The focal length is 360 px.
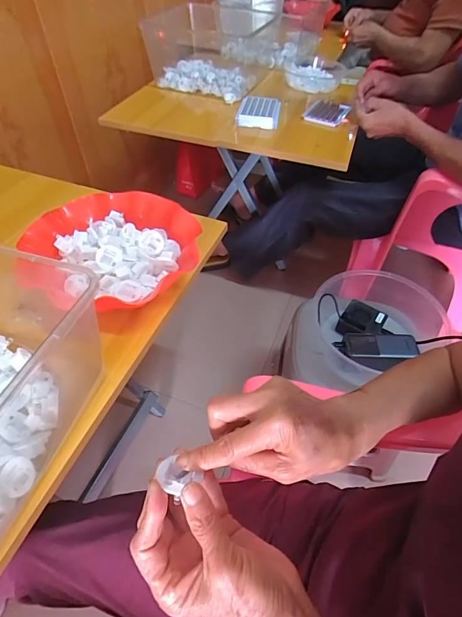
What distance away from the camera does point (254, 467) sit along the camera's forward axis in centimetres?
25.8

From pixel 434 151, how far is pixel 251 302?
658 mm

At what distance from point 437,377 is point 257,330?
81.0 cm

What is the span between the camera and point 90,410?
0.390 m

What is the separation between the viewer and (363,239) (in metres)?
0.899

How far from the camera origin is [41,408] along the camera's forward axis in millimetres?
364

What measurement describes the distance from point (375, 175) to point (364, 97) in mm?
257

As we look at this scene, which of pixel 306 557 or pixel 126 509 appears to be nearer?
pixel 306 557

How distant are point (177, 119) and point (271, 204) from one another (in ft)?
1.567

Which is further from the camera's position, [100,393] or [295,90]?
[295,90]

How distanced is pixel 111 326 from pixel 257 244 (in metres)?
0.613

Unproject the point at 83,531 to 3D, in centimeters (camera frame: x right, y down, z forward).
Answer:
(-16.9, 25.6, 41.5)

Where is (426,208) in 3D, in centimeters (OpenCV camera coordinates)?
(43.9, -22.4, 78.5)

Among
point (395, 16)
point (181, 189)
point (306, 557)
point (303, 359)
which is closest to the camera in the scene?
point (306, 557)

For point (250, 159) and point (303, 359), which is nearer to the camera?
point (303, 359)

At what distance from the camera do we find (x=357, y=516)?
35.3cm

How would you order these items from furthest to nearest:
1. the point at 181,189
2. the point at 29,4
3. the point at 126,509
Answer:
the point at 181,189, the point at 29,4, the point at 126,509

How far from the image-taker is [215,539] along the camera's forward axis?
0.225 m

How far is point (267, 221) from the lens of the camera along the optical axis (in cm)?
94.4

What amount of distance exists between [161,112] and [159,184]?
0.580m

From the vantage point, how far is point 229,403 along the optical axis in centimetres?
25.7

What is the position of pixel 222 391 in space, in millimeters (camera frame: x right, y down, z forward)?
(-23, 239, 1024)

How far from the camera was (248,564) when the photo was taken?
0.733 feet
